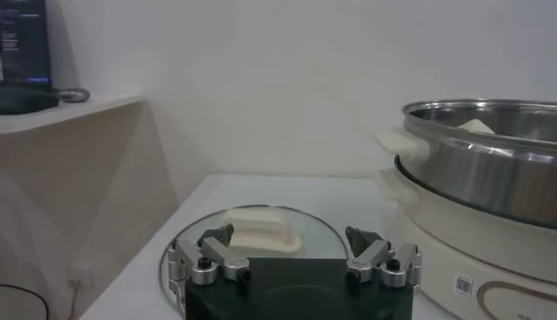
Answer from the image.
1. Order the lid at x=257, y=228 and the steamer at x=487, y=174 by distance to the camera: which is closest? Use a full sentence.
Depth-wise, of the lid at x=257, y=228 and the steamer at x=487, y=174, the nearer is the steamer.
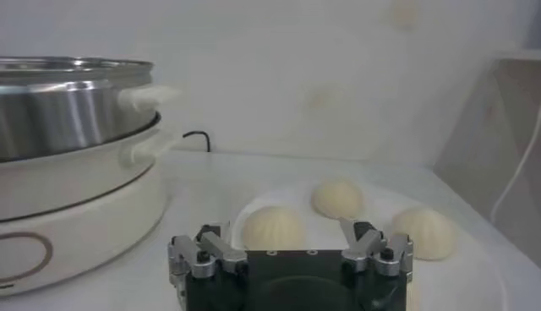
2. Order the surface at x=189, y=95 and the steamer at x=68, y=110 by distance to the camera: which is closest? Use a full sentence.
Depth-wise, of the surface at x=189, y=95 and the steamer at x=68, y=110, the nearer is the steamer at x=68, y=110.
